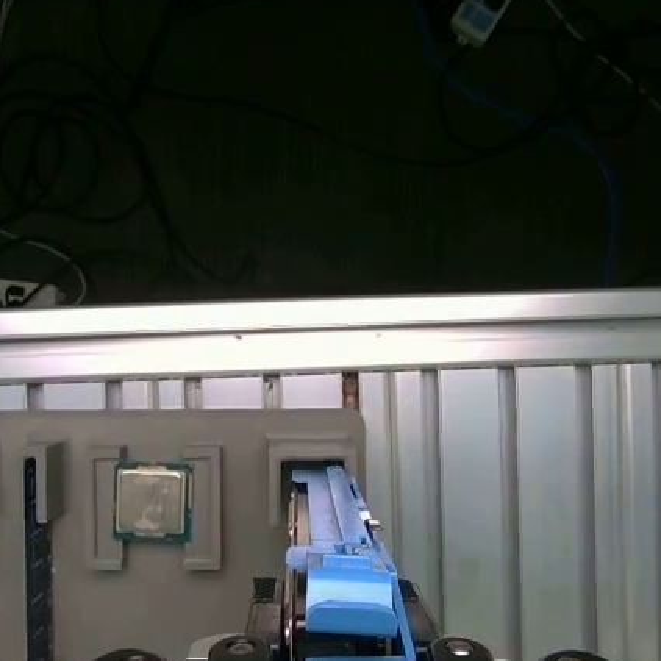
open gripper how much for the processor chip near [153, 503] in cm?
3.5cm
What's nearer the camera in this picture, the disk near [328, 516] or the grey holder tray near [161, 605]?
the disk
